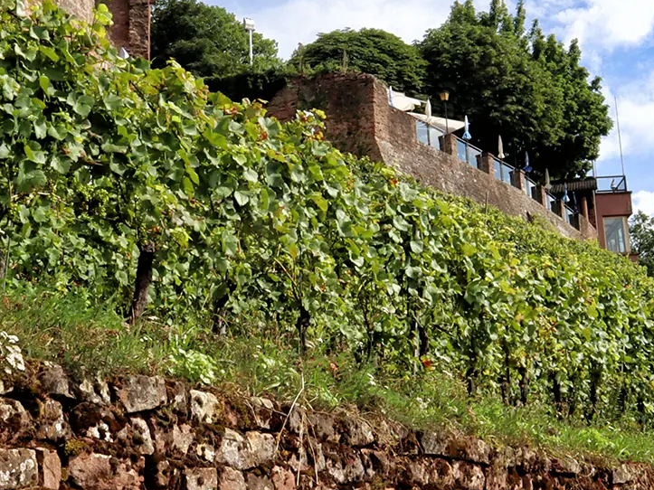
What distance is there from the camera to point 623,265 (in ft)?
122

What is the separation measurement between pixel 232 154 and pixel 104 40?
1.01 metres

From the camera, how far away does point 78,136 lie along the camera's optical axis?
579 centimetres

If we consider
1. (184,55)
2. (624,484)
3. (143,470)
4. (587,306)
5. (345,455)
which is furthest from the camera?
(184,55)

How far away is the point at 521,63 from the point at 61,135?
45324 mm

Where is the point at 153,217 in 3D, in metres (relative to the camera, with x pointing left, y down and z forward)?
(0.95, -0.15, 6.17)

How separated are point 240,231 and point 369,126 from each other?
20391 mm

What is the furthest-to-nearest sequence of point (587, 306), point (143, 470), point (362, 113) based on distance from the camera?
1. point (362, 113)
2. point (587, 306)
3. point (143, 470)

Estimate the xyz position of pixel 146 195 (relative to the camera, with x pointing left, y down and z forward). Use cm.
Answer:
(97, -27, 605)

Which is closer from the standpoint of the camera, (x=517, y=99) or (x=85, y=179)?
(x=85, y=179)

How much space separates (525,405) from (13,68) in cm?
655

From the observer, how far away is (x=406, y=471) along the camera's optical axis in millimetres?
6329

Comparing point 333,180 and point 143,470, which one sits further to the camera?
point 333,180

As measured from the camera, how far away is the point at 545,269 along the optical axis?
12202 millimetres

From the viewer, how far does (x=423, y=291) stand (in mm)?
9256

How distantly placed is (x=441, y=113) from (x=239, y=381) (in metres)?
43.3

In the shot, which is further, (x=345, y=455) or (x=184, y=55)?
(x=184, y=55)

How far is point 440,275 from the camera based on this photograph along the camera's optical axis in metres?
9.51

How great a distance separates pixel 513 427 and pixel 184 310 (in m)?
2.49

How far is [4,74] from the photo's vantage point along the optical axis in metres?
5.47

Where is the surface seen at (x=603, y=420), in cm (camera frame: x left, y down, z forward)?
(-299, 192, 1271)

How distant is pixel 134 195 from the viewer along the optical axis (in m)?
6.09

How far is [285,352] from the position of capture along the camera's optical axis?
6691 mm
